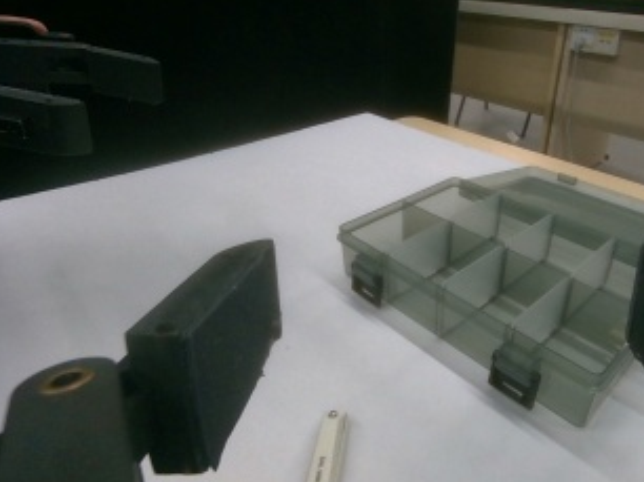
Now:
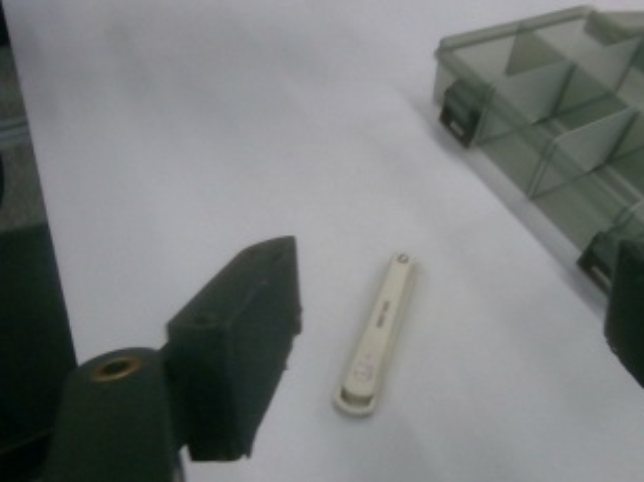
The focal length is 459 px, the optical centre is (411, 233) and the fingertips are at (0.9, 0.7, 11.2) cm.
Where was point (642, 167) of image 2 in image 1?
[532, 290]
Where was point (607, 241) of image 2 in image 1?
[503, 357]
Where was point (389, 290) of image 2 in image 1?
[323, 446]
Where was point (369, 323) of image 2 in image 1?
[308, 481]
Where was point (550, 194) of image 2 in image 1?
[456, 329]
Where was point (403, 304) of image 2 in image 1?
[338, 456]
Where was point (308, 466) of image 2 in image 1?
out of view
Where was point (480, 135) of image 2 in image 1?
[388, 294]
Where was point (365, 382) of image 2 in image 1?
out of view
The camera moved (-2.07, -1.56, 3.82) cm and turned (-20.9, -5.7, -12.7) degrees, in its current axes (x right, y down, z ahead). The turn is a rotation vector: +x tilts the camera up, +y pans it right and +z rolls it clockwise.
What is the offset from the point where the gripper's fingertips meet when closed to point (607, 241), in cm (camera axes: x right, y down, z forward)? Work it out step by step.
Same point in image 1: (503, 357)
Lens distortion: small
Without the rotation = (503, 357) rotated by (20.9, 5.7, 12.7) degrees = (536, 211)
Parallax in x = 536 − 607 = -71 px
Pixels from centre = 536 − 411 = 125 px
Depth = (focal length × move right − pixels from centre × move ahead) / parallax = (459 × (-2.07) − 125 × 3.82) / (-71) = (-950.13 − 477.5) / (-71) = -1427.63 / (-71) = 20.1 cm
Right of the camera = (x − centre x) × depth / focal length = (607 − 411) × 20.1 / 459 = 8.6 cm
Down from the camera = (y − centre y) × depth / focal length = (241 − 233) × 20.1 / 459 = 0.4 cm
From the fingertips = (right, down, depth) − fingertips = (8.6, 0.4, 20.1) − (0.9, 0.7, 11.2) = (7.7, -0.3, 8.9) cm
Between the fingers? no
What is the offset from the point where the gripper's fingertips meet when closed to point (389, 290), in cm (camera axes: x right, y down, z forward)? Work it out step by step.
Same point in image 1: (323, 446)
Lens distortion: small
Without the rotation = (323, 446) rotated by (20.9, 5.7, 12.7) degrees = (353, 248)
Parallax in y = 248 − 290 = -42 px
Pixels from centre = 248 − 233 = 15 px
Depth = (focal length × move down − pixels from centre × move ahead) / parallax = (459 × (-1.56) − 15 × 3.82) / (-42) = (-716.04 − 57.3) / (-42) = -773.34 / (-42) = 18.4 cm
Right of the camera = (x − centre x) × depth / focal length = (389 − 411) × 18.4 / 459 = -0.9 cm
Down from the camera = (y − centre y) × depth / focal length = (290 − 233) × 18.4 / 459 = 2.3 cm
From the fingertips = (right, down, depth) − fingertips = (-0.9, 2.3, 18.4) − (0.9, 0.7, 11.2) = (-1.8, 1.6, 7.2) cm
Between the fingers? no
